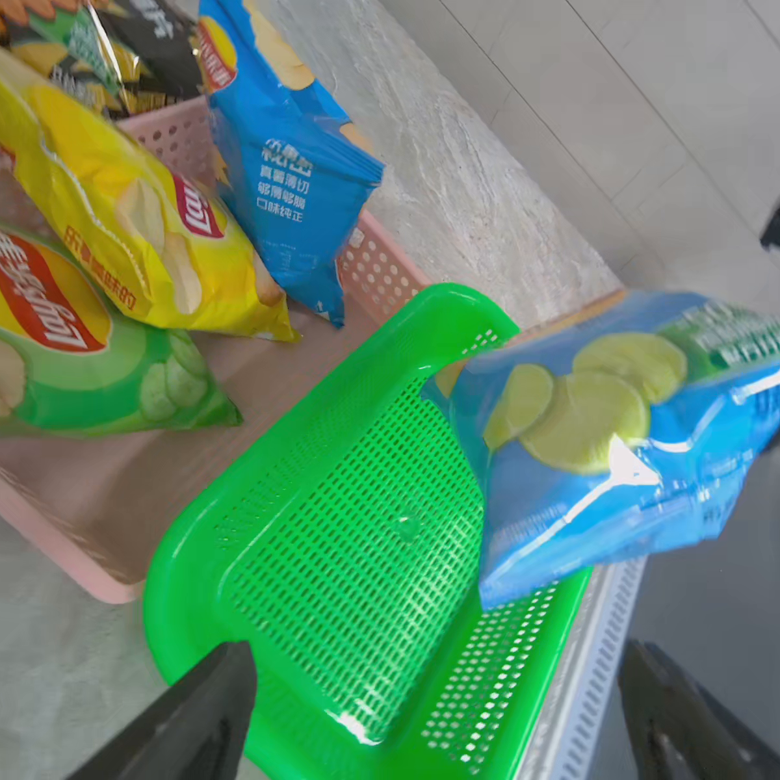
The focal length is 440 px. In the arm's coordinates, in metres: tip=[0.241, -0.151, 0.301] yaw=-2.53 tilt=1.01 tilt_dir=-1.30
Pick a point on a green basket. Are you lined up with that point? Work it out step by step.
Green basket: at (320, 556)
Going straight down, the gripper lands at: (260, 637)
Error right in the image ≈ 0.036 m
Error up in the image ≈ 0.055 m
Image right, in the arm's axes = (cos(yaw), sin(yaw)) = (cos(-2.53), sin(-2.53)) = (-0.819, -0.574)
Image up, in the arm's axes = (-sin(yaw), cos(yaw)) = (0.574, -0.819)
Move = error right · image right + error up · image up = 0.036 · (-0.819, -0.574) + 0.055 · (0.574, -0.819) = (0.002, -0.066) m
Target = tip + move = (0.241, -0.151) + (0.002, -0.066) = (0.243, -0.217) m
Distance to move = √(0.002² + (-0.066)²) = 0.066 m
Lined up (within 0.02 m)? 0.066 ≥ 0.02, so no
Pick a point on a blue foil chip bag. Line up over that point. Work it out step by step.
Blue foil chip bag: at (615, 420)
Going straight down, the gripper lands at: (260, 637)
Error right in the image ≈ 0.054 m
Error up in the image ≈ 0.058 m
Image right, in the arm's axes = (cos(yaw), sin(yaw)) = (cos(-2.53), sin(-2.53)) = (-0.819, -0.574)
Image up, in the arm's axes = (-sin(yaw), cos(yaw)) = (0.574, -0.819)
Move = error right · image right + error up · image up = 0.054 · (-0.819, -0.574) + 0.058 · (0.574, -0.819) = (-0.011, -0.078) m
Target = tip + move = (0.241, -0.151) + (-0.011, -0.078) = (0.230, -0.229) m
Distance to move = √((-0.011)² + (-0.078)²) = 0.079 m
Lined up before moving (within 0.02 m)? 0.079 ≥ 0.02, so no
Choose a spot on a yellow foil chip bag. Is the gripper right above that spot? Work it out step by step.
Yellow foil chip bag: at (155, 239)
Going straight down, the gripper lands at: (260, 637)
Error right in the image ≈ -0.107 m
Error up in the image ≈ 0.186 m
Image right, in the arm's axes = (cos(yaw), sin(yaw)) = (cos(-2.53), sin(-2.53)) = (-0.819, -0.574)
Image up, in the arm's axes = (-sin(yaw), cos(yaw)) = (0.574, -0.819)
Move = error right · image right + error up · image up = -0.107 · (-0.819, -0.574) + 0.186 · (0.574, -0.819) = (0.194, -0.091) m
Target = tip + move = (0.241, -0.151) + (0.194, -0.091) = (0.435, -0.242) m
Distance to move = √(0.194² + (-0.091)²) = 0.214 m
Lined up (within 0.02 m)? 0.214 ≥ 0.02, so no
